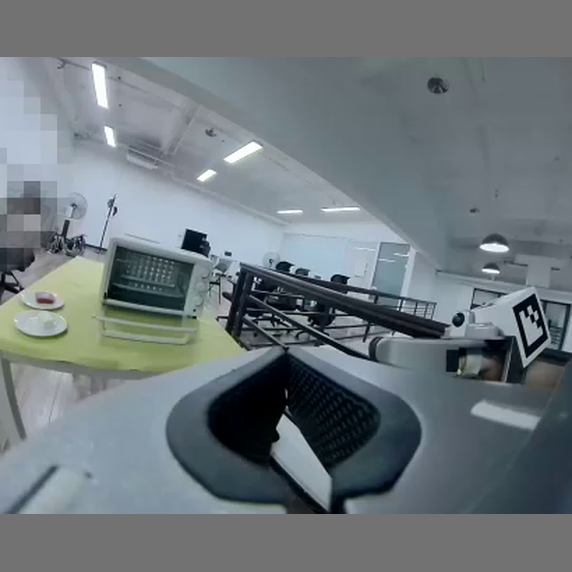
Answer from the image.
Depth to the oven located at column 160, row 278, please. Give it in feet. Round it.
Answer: 3 feet
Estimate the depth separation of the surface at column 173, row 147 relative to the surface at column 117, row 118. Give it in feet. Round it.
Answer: 4 feet
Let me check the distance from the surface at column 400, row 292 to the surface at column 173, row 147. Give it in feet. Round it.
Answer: 23 feet
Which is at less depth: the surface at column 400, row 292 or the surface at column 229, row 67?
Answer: The surface at column 229, row 67
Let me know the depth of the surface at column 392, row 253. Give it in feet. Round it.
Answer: 17 feet
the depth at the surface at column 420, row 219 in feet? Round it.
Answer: 12 feet
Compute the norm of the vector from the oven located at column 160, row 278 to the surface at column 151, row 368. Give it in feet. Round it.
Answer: 2 feet
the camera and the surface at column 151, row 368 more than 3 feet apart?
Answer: No
